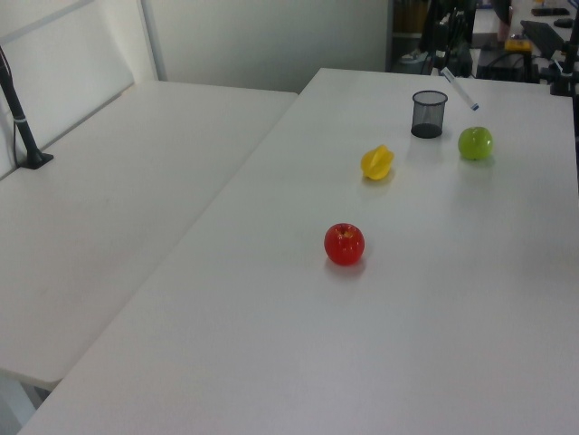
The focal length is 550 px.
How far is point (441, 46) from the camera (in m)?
1.15
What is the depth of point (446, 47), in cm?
114.5
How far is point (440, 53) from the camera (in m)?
1.17
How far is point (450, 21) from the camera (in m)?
1.12
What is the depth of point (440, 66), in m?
1.18
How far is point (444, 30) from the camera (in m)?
1.11
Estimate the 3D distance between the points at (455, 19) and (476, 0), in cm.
5.2
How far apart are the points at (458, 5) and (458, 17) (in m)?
0.04
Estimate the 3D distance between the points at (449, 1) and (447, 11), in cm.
1.9
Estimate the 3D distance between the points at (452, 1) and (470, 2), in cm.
3.6
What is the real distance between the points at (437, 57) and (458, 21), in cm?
8.2
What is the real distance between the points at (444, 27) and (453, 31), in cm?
4.4
